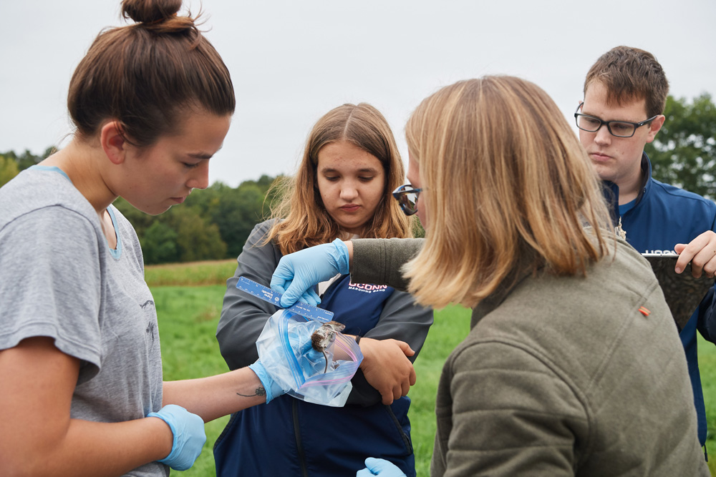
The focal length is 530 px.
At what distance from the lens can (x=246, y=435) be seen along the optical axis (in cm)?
227

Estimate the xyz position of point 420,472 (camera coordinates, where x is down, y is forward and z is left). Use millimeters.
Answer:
(1771, 3988, -474)

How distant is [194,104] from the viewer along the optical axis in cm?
159

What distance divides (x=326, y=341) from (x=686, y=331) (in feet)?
6.10

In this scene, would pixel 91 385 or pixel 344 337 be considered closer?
pixel 91 385

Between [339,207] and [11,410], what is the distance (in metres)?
1.70

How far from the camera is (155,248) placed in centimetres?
1958

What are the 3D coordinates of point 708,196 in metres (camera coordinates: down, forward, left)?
(-2.67, 33.28, -22.13)

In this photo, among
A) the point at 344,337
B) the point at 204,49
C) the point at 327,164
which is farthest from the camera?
the point at 327,164

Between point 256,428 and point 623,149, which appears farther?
point 623,149

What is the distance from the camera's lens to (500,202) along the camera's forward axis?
1349 millimetres

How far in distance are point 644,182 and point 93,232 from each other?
2802 mm

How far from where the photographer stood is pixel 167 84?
1.52m

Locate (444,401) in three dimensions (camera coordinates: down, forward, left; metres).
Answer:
(0.42, 1.36, -0.22)

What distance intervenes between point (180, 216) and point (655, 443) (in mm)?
21571

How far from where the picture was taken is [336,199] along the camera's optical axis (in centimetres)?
260

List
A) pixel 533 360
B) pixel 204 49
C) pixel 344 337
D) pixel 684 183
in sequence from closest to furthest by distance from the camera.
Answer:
1. pixel 533 360
2. pixel 204 49
3. pixel 344 337
4. pixel 684 183

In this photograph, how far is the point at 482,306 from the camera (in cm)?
140

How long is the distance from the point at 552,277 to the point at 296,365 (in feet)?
3.73

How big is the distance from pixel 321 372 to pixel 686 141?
4199cm

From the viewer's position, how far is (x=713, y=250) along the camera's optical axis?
2.21 metres

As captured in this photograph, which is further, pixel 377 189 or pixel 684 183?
pixel 684 183

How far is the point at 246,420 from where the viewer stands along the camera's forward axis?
91.0 inches
